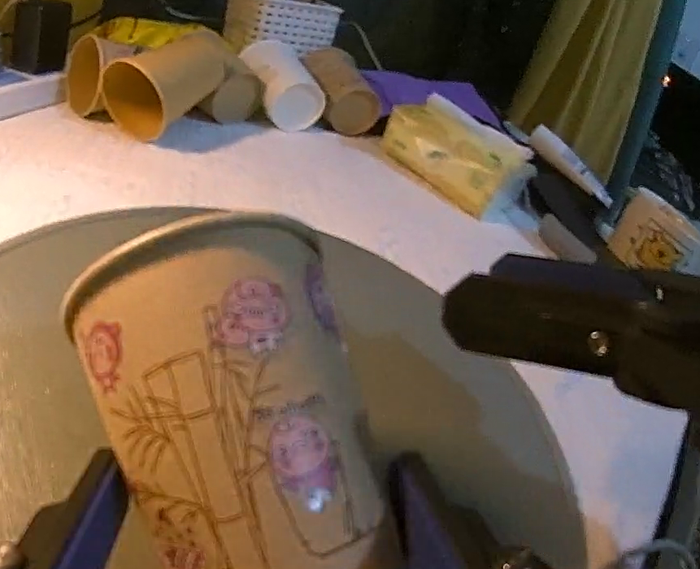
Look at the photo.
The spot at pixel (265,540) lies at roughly 83 millimetres from the camera.
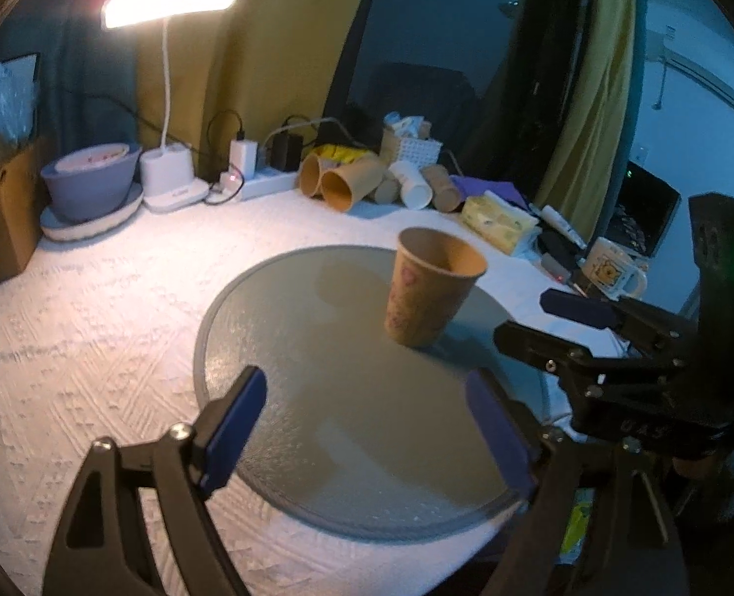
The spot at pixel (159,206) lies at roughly 331 millimetres from the camera.
